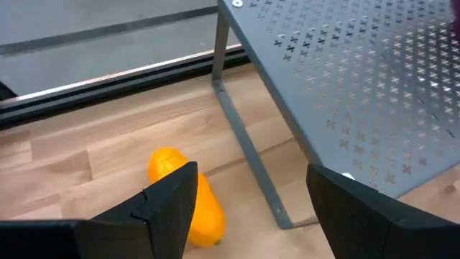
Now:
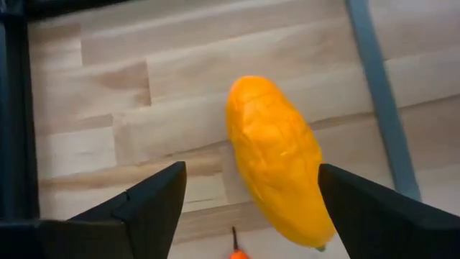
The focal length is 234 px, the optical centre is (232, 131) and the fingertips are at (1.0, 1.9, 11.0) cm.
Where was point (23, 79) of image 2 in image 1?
out of view
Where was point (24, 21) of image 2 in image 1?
out of view
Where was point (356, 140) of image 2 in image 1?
[237, 177]
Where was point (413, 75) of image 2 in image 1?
[263, 132]
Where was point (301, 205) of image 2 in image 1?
[199, 218]
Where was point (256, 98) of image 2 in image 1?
[165, 159]
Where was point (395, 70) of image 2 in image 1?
[252, 131]
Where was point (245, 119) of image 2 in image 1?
[159, 174]
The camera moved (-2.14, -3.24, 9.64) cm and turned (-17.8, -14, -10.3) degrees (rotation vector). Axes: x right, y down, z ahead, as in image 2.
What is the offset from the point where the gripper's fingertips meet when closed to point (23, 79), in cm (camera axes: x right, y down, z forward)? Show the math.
In image 1: out of view, so can't triangulate
Depth ≈ 19.3 cm
Right of the camera ≈ -17.5 cm
Down from the camera ≈ -4.4 cm
Offset = (right, down, depth) - fingertips = (-17.5, -4.4, 19.3) - (1.0, 1.9, 11.0) = (-18.5, -6.3, 8.3) cm
Would the fingertips close on that exact spot? no
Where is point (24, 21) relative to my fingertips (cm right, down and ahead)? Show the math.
In image 1: out of view, so can't triangulate
Depth ≈ 19.8 cm
Right of the camera ≈ -17.8 cm
Down from the camera ≈ -9.5 cm
Offset = (right, down, depth) - fingertips = (-17.8, -9.5, 19.8) - (1.0, 1.9, 11.0) = (-18.8, -11.4, 8.8) cm
Would the fingertips close on that exact spot? no
